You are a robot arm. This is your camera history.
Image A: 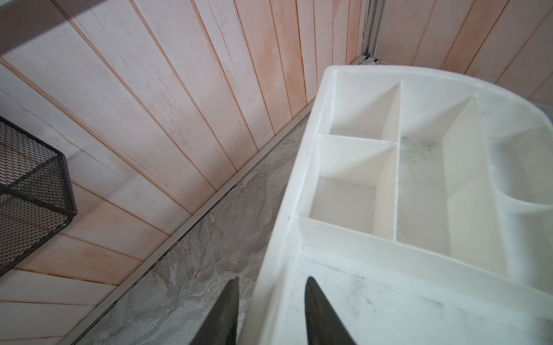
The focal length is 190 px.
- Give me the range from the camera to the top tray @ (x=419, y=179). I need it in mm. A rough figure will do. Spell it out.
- one hundred sixty-four millimetres
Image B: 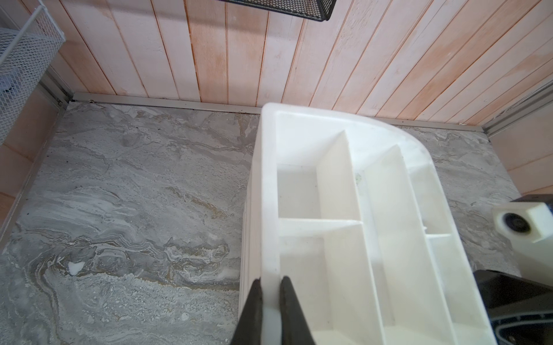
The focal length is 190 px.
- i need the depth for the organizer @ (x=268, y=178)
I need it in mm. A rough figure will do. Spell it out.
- one hundred eleven millimetres
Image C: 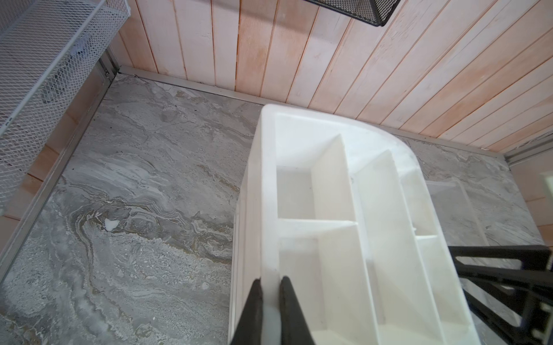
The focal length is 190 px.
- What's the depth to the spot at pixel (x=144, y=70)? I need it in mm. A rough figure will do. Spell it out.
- four hundred sixty-three millimetres
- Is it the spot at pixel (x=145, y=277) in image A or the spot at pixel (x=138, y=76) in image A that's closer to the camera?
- the spot at pixel (x=138, y=76) in image A
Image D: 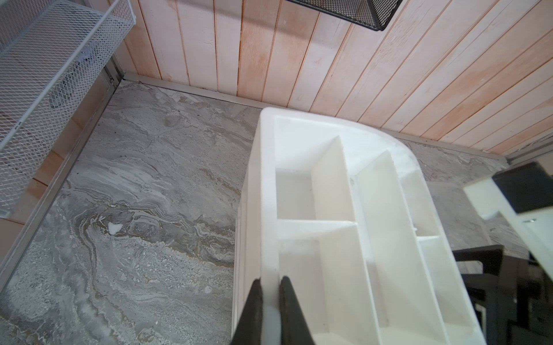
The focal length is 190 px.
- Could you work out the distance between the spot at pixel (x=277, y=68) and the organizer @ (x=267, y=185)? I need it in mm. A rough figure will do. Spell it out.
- four hundred three millimetres
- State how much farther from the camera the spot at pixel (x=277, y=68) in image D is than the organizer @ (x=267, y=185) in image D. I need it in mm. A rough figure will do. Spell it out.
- three hundred twenty-seven millimetres
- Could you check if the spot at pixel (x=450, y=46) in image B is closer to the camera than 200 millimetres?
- no
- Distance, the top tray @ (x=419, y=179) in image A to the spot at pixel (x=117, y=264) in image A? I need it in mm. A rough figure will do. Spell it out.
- five hundred twelve millimetres
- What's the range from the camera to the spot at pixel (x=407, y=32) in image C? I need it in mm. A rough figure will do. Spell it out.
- three hundred sixty-seven millimetres
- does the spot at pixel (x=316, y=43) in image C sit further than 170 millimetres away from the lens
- yes
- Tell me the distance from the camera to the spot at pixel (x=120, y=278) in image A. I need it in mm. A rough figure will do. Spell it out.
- four hundred five millimetres
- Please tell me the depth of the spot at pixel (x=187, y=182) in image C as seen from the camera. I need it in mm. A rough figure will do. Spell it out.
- three hundred sixty-three millimetres
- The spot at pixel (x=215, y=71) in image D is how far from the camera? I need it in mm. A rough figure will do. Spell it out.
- four hundred fifty-four millimetres
